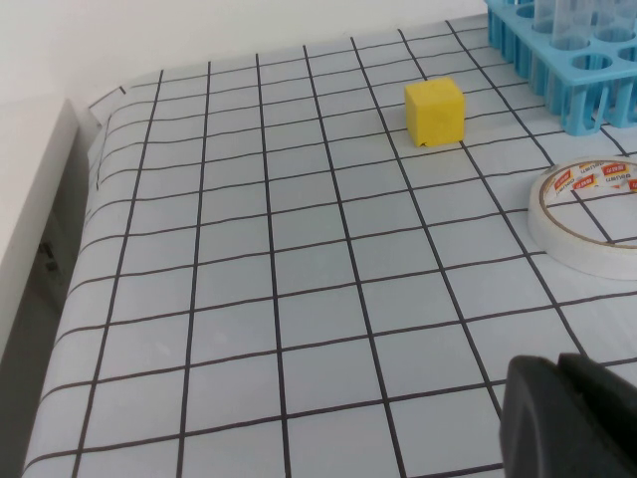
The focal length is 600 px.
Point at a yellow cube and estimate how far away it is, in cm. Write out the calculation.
Location: (434, 102)
Endpoints: (429, 81), (441, 143)
Size in pixels = sqrt((441 - 429)**2 + (143 - 81)**2) = 63 px
True size ~ 4.9 cm
Depth = focal length * true size / size in pixels = 600 * 4.9 / 63 = 46.7 cm
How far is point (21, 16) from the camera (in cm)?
60.8
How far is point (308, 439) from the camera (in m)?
0.28
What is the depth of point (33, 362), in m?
0.60
